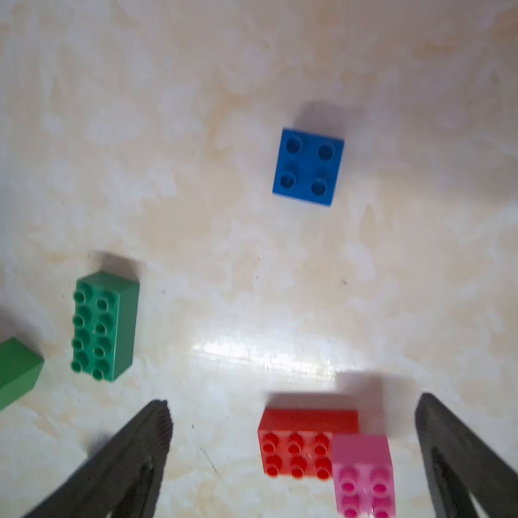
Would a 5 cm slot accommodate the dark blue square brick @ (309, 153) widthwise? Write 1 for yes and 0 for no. 1
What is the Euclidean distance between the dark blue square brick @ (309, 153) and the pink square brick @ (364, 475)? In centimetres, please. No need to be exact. It comes to 16 cm.
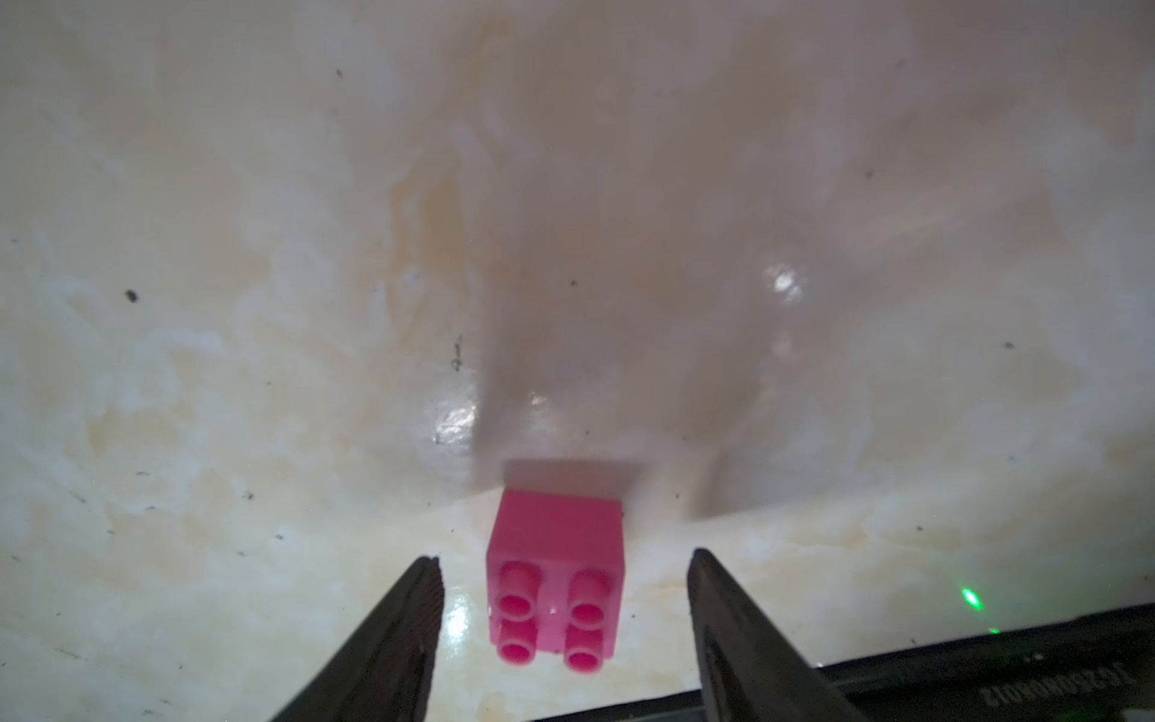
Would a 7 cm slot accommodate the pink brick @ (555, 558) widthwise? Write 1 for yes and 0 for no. 1
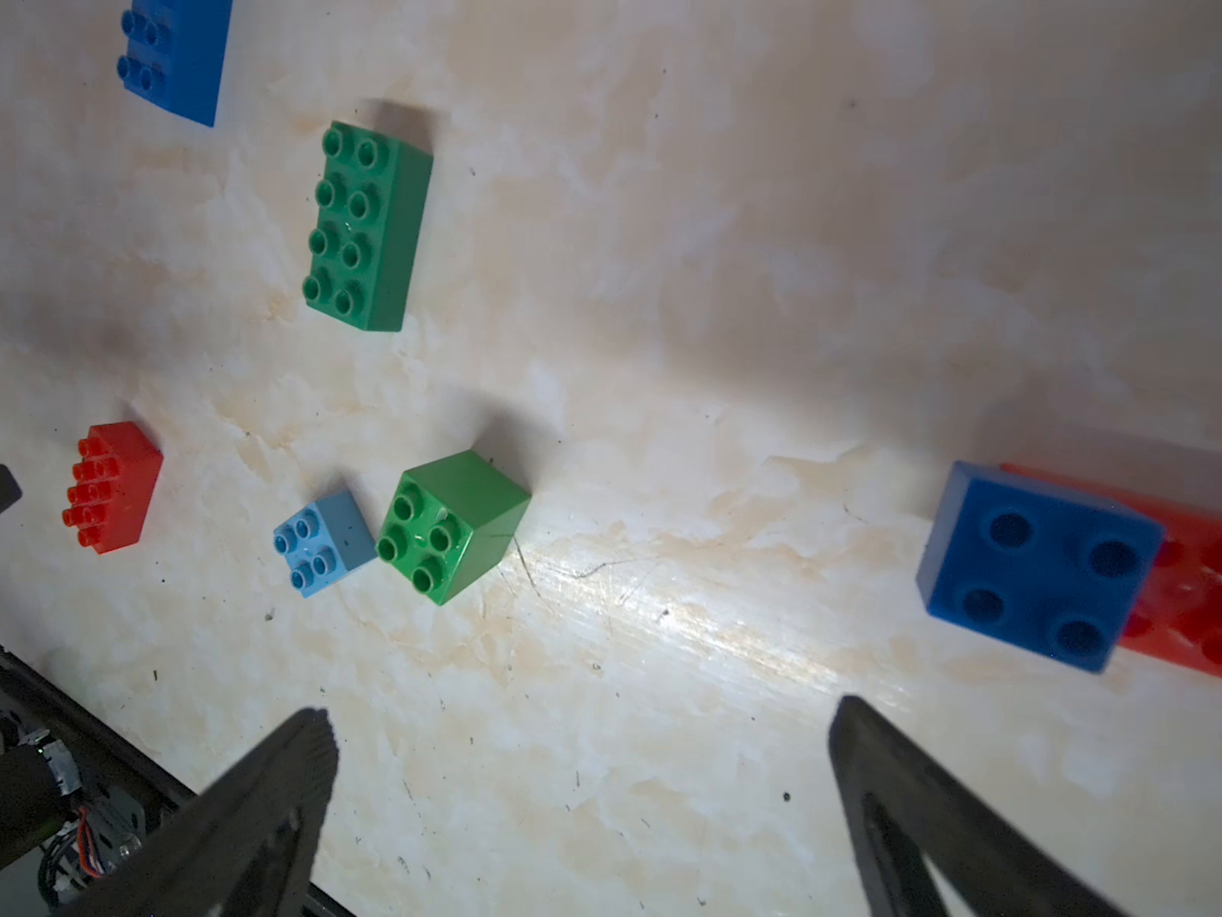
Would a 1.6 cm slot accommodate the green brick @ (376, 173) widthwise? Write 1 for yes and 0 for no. 0
